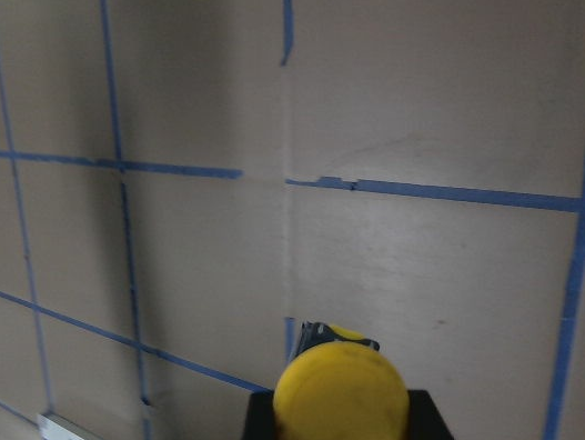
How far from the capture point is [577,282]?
358 millimetres

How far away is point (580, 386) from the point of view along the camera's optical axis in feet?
1.22

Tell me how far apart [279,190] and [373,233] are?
104mm

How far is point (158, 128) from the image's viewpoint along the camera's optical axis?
1.859ft

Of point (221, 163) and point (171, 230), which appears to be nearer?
point (221, 163)

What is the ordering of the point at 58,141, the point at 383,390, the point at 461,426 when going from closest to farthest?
1. the point at 383,390
2. the point at 461,426
3. the point at 58,141

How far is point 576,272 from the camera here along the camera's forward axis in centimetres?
35.8

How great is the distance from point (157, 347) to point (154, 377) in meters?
0.05

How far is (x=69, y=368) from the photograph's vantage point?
0.79 m

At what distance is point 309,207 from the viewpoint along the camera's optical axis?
0.47 meters

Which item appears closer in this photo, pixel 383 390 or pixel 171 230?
pixel 383 390

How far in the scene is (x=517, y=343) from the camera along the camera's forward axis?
39.2 cm

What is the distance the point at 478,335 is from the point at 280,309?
0.20 m

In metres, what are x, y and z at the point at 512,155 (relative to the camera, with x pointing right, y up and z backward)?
(0.158, 0.047, -0.366)

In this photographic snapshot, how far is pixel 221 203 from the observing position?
21.15 inches

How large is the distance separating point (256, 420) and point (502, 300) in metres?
0.31

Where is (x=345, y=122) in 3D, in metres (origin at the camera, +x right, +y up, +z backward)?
(0.045, 0.082, -0.436)

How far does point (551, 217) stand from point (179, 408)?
1.653ft

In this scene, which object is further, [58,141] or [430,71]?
[58,141]

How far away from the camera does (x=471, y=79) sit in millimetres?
371

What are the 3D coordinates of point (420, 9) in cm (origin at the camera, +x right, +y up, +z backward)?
(9.4, 15.6, -38.1)

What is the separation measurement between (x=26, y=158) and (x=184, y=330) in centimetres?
34.7

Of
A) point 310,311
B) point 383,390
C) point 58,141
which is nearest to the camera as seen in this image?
point 383,390
